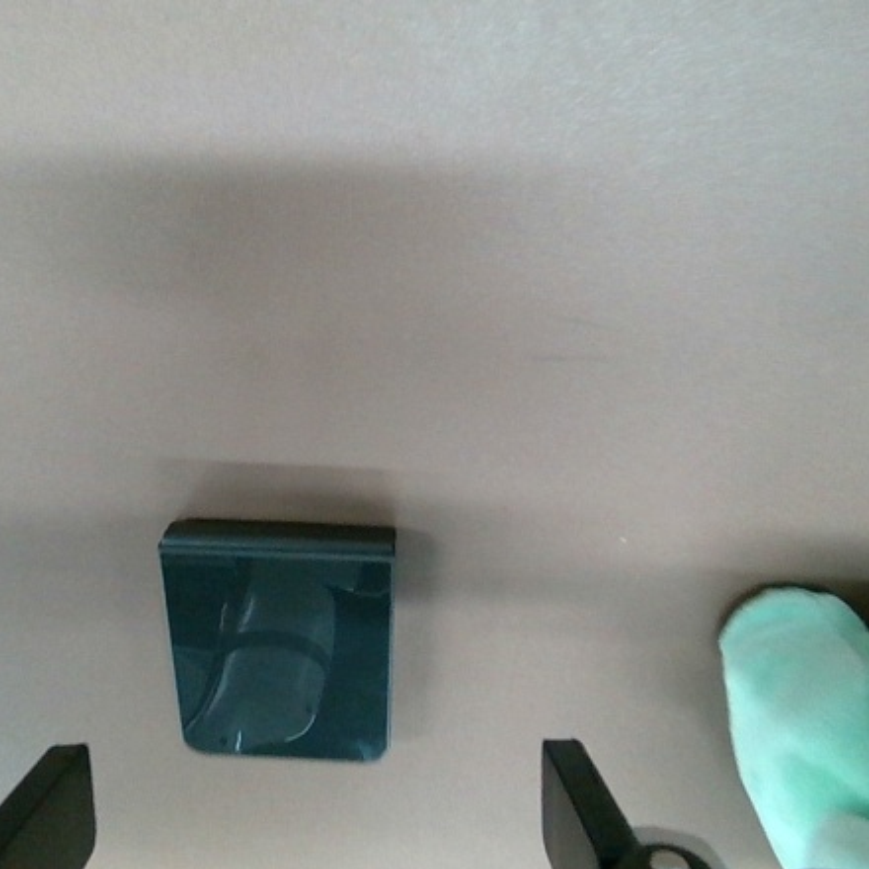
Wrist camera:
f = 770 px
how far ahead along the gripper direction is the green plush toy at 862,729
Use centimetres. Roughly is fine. 2
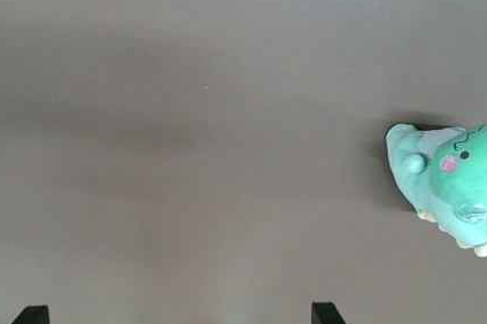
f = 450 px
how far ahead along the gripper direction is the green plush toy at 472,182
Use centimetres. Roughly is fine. 26
